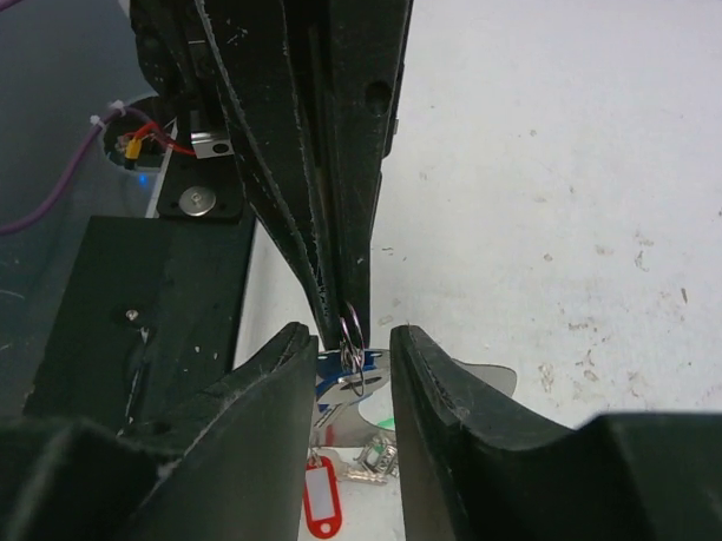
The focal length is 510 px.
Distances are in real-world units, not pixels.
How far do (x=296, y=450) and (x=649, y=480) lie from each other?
4.02 inches

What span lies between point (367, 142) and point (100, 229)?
347mm

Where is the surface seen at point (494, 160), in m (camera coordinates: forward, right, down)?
(0.466, 0.122, -0.100)

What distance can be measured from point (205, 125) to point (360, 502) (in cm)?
25.0

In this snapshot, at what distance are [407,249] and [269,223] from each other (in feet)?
0.80

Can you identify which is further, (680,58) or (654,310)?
(680,58)

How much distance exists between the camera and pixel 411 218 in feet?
1.42

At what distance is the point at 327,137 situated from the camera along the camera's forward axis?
5.80 inches

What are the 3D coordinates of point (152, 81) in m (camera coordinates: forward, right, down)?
(0.379, -0.154, -0.140)

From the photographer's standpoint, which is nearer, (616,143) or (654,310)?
(654,310)

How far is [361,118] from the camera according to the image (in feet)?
0.47

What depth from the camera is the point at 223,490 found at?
0.199ft

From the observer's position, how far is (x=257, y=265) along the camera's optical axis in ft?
1.35

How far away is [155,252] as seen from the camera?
410mm

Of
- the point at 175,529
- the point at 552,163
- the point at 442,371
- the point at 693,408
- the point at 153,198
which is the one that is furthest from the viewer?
the point at 552,163

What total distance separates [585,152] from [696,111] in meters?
0.14

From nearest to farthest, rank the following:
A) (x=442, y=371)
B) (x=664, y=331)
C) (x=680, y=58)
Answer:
1. (x=442, y=371)
2. (x=664, y=331)
3. (x=680, y=58)

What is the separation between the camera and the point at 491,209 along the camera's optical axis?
0.44m

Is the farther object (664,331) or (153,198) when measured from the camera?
(153,198)

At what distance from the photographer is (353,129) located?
0.476 feet

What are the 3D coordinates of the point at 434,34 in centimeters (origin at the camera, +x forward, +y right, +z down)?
(55.0, 7.9, -25.4)

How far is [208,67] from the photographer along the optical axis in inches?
6.22

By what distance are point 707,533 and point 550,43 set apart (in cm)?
60.8
